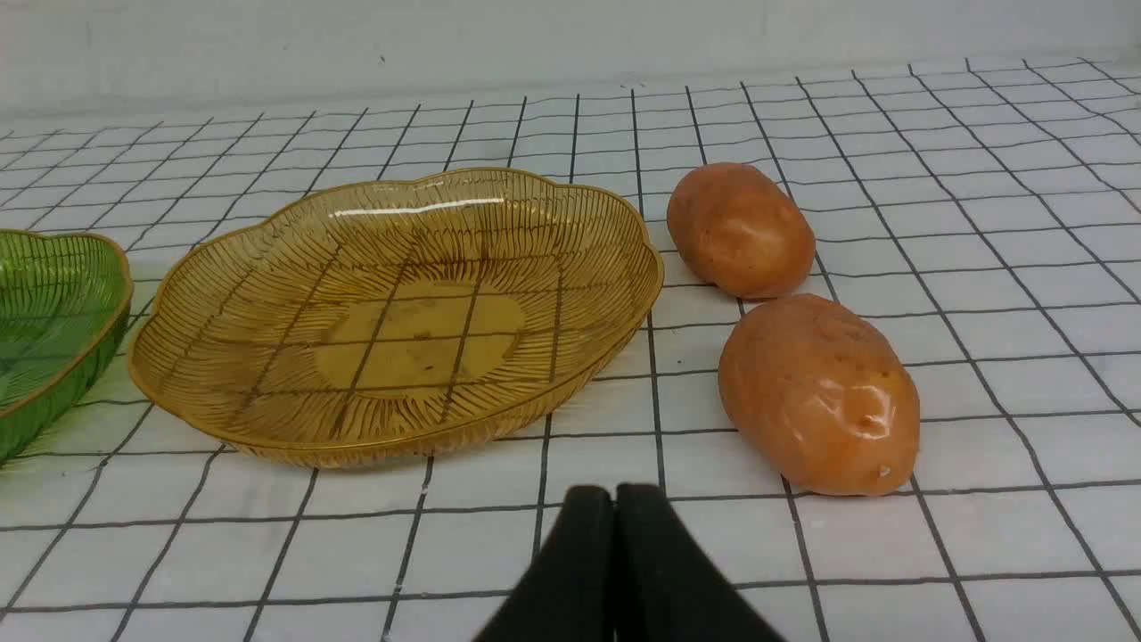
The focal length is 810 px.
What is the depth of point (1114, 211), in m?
0.478
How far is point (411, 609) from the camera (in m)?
0.285
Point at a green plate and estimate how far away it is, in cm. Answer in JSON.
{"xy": [53, 313], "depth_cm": 45.4}
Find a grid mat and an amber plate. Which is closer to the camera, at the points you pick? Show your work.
Grid mat: pixel (980, 268), depth: about 43.7 cm
Amber plate: pixel (401, 441), depth: about 31.0 cm
Comparison: 31.0 < 43.7
Answer: amber plate
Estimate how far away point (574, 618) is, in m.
0.080
